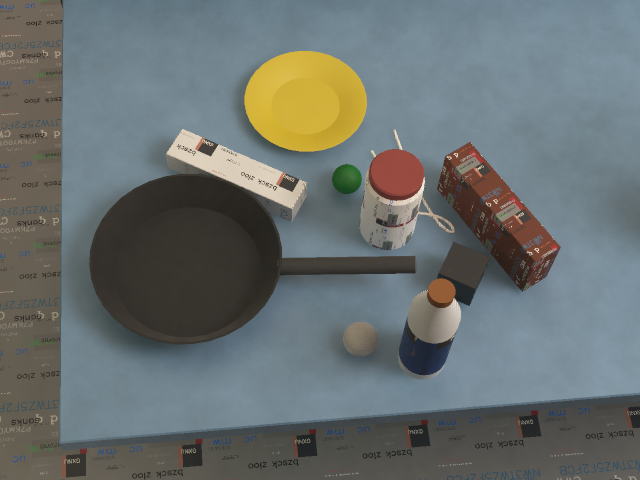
How much further from the lens than the cube at (464, 271) is point (55, 190) in meters? -> 0.87
Determine the distance from the ball at (360, 339) to the box at (497, 217). Measure in meters. -> 0.23
Need depth of the pan at (199, 259) from the camera. Measure in meters. -> 1.45
Work out how far the box at (497, 217) is from the camera's viewpoint. Measure in meters. -> 1.41
